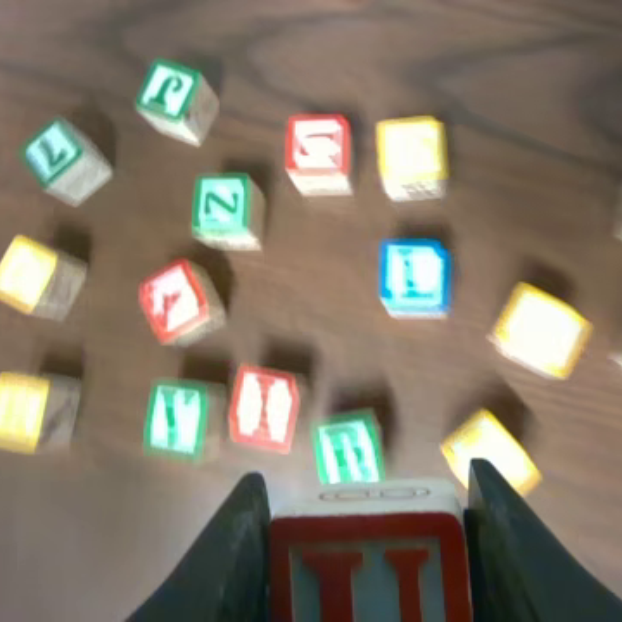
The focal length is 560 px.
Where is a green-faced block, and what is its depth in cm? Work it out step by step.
Position in the image: (344, 437)
Edges: (314, 453), (381, 444)
Apparent size = sqrt((381 - 314)^2 + (453 - 444)^2) = 68 px
Actual size ≈ 3.2 cm
Depth = focal length * actual size / apparent size = 560 * 3.2 / 68 = 26.4 cm
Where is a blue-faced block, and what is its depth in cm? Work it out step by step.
Position in the image: (413, 258)
Edges: (415, 239), (415, 317)
Apparent size = 317 - 239 = 78 px
Actual size ≈ 3.8 cm
Depth = focal length * actual size / apparent size = 560 * 3.8 / 78 = 27.3 cm
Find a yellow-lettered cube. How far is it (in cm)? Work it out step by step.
Position in the image: (539, 334)
Edges: (524, 366), (558, 300)
Apparent size = sqrt((558 - 524)^2 + (366 - 300)^2) = 74 px
Actual size ≈ 3.5 cm
Depth = focal length * actual size / apparent size = 560 * 3.5 / 74 = 26.5 cm
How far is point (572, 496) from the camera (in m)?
0.279
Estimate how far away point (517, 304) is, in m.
0.264
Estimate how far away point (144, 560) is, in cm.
30.0
